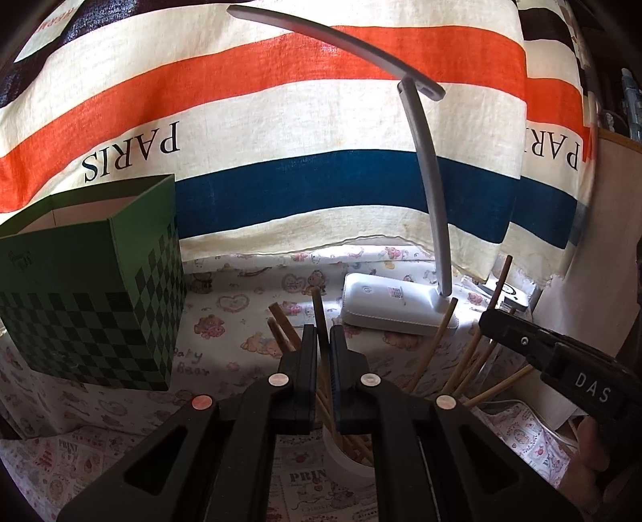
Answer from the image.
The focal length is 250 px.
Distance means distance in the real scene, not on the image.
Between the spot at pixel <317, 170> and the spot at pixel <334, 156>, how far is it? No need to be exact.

2 cm

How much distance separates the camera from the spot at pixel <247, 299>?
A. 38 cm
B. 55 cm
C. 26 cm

C. 26 cm

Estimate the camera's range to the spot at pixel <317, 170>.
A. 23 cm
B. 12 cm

A. 23 cm

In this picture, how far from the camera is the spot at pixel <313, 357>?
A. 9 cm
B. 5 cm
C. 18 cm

A. 9 cm

